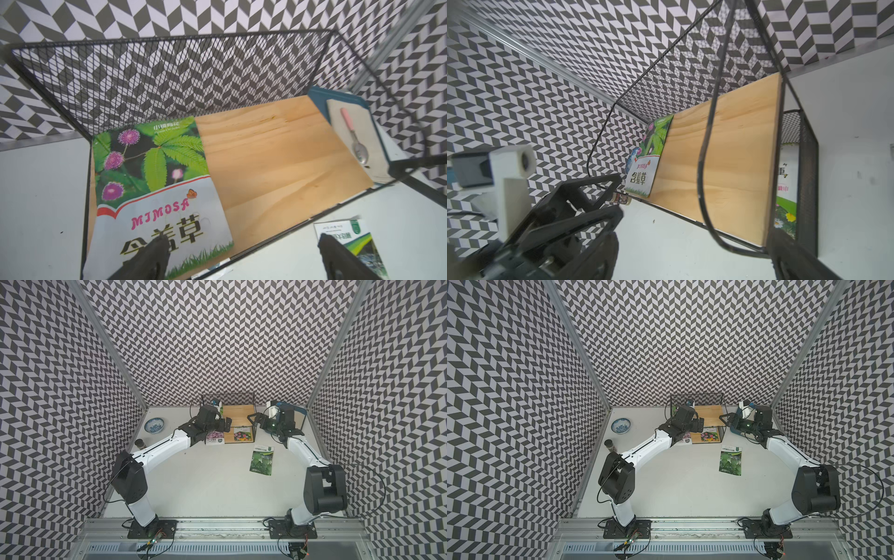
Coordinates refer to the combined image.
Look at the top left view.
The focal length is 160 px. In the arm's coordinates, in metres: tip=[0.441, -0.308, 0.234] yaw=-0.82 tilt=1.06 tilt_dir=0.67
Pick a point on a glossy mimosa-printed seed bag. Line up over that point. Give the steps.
Glossy mimosa-printed seed bag: at (154, 193)
Spot straight below the gripper: (226, 242)
Offset right in the picture ≈ -0.067 m
Offset up in the picture ≈ 0.037 m
Picture right, in the arm's axes = (cos(yaw), sin(yaw)) = (cos(-0.82), sin(-0.82)) = (0.682, -0.731)
Picture up, in the arm's axes = (-sin(yaw), cos(yaw)) = (0.731, 0.682)
Move = offset right × picture right + offset up × picture up = -0.067 × (0.682, -0.731) + 0.037 × (0.731, 0.682) = (-0.019, 0.074) m
Goal = tip + move = (0.441, -0.308) + (-0.019, 0.074) = (0.422, -0.234) m
Distance to move = √((-0.019)² + 0.074²) = 0.076 m
Lined up already (within 0.02 m)? 0.076 ≥ 0.02, so no
